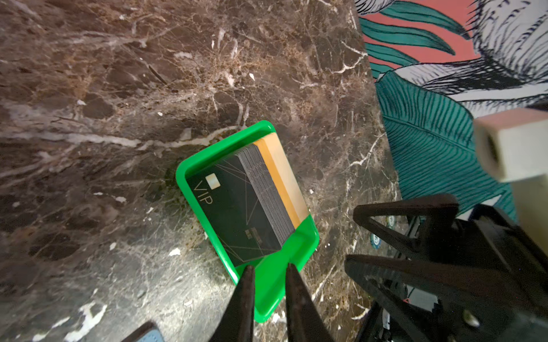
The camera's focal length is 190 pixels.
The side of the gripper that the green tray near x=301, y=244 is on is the right.
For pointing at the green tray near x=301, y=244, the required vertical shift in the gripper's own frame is down.
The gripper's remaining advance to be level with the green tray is 8.2 cm.
